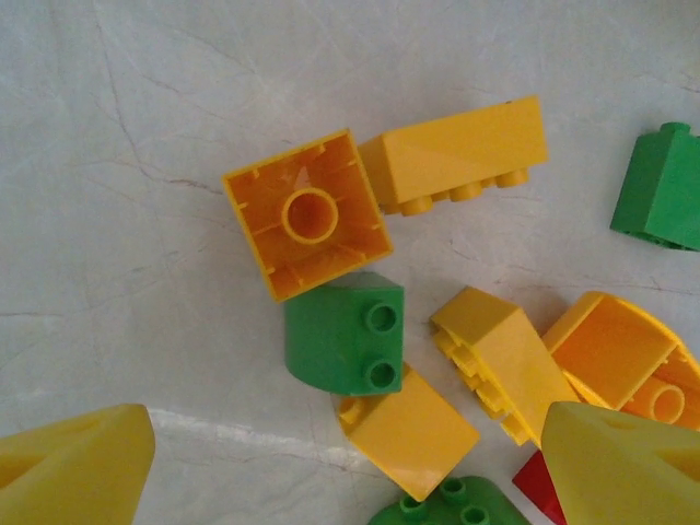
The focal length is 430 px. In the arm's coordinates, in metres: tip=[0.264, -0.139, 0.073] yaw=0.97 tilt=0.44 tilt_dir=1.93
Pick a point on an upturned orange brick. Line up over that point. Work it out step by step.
Upturned orange brick: at (308, 213)
Spot straight below the gripper: (316, 374)
Offset right in the image ~ -0.004 m
Offset up in the image ~ 0.046 m
Image right, in the arm's axes = (cos(yaw), sin(yaw)) = (cos(0.97), sin(0.97)) = (0.565, 0.825)
Image up, in the arm's axes = (-sin(yaw), cos(yaw)) = (-0.825, 0.565)
Move = offset right * image right + offset up * image up = -0.004 * (0.565, 0.825) + 0.046 * (-0.825, 0.565) = (-0.040, 0.023) m
Target = tip + move = (0.264, -0.139) + (-0.040, 0.023) = (0.224, -0.116) m
Length of the move = sqrt((-0.040)**2 + 0.023**2) = 0.046 m
Lined up to begin with (within 0.02 m)? 0.046 >= 0.02, so no
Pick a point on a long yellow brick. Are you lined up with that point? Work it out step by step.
Long yellow brick: at (454, 153)
Spot straight below the gripper: (316, 374)
Offset right in the image ~ 0.036 m
Offset up in the image ~ 0.062 m
Image right, in the arm's axes = (cos(yaw), sin(yaw)) = (cos(0.97), sin(0.97)) = (0.565, 0.825)
Image up, in the arm's axes = (-sin(yaw), cos(yaw)) = (-0.825, 0.565)
Move = offset right * image right + offset up * image up = 0.036 * (0.565, 0.825) + 0.062 * (-0.825, 0.565) = (-0.031, 0.065) m
Target = tip + move = (0.264, -0.139) + (-0.031, 0.065) = (0.233, -0.074) m
Length of the move = sqrt((-0.031)**2 + 0.065**2) = 0.072 m
Lined up (within 0.02 m)? 0.072 >= 0.02, so no
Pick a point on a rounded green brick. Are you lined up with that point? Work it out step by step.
Rounded green brick: at (345, 335)
Spot straight below the gripper: (316, 374)
Offset right in the image ~ 0.007 m
Offset up in the image ~ 0.013 m
Image right, in the arm's axes = (cos(yaw), sin(yaw)) = (cos(0.97), sin(0.97)) = (0.565, 0.825)
Image up, in the arm's axes = (-sin(yaw), cos(yaw)) = (-0.825, 0.565)
Move = offset right * image right + offset up * image up = 0.007 * (0.565, 0.825) + 0.013 * (-0.825, 0.565) = (-0.007, 0.013) m
Target = tip + move = (0.264, -0.139) + (-0.007, 0.013) = (0.257, -0.126) m
Length of the move = sqrt((-0.007)**2 + 0.013**2) = 0.015 m
Lined up (within 0.02 m)? 0.015 < 0.02, so yes
